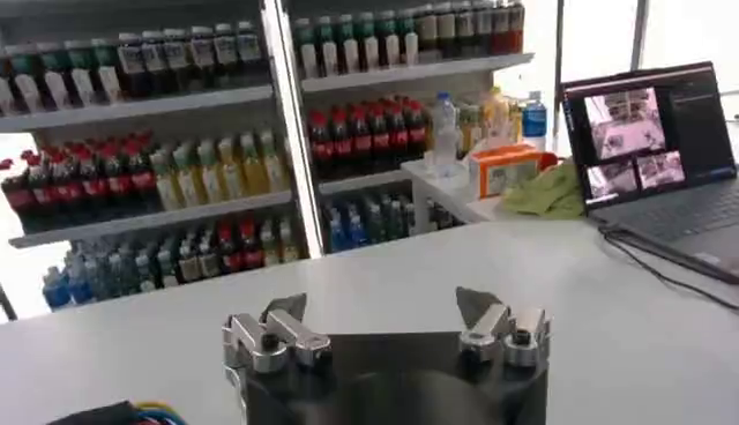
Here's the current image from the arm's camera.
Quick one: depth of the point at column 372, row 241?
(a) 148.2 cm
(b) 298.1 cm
a
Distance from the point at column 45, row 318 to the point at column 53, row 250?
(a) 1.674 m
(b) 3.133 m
a
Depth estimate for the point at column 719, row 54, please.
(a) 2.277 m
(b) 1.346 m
a
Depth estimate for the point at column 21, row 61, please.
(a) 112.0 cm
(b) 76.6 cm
a
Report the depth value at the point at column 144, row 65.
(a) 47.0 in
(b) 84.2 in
a
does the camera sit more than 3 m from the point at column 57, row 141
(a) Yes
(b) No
b
